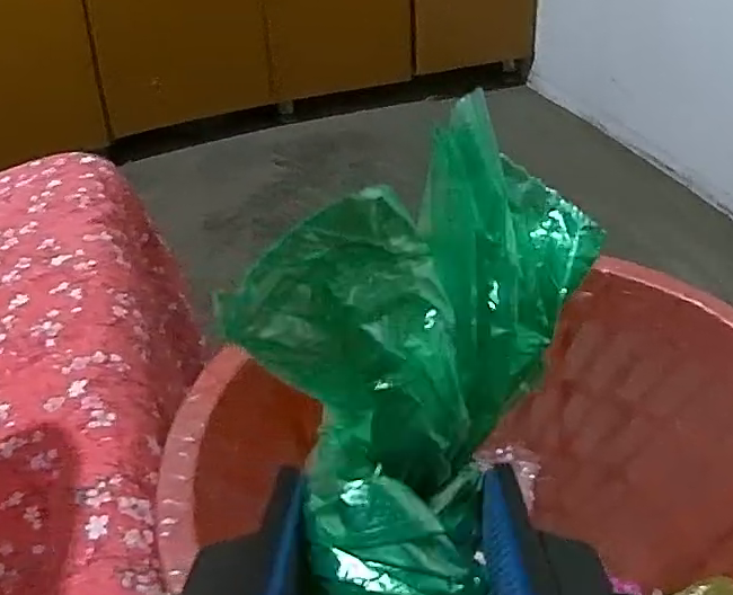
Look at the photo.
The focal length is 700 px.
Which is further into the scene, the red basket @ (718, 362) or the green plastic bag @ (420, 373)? The red basket
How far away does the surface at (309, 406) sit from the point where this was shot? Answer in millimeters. 320 millimeters
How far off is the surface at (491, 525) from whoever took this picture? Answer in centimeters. 10.4 centimeters
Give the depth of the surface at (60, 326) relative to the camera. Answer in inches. 12.5 inches
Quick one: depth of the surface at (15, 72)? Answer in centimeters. 140.7 centimeters
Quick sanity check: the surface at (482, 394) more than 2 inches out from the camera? Yep
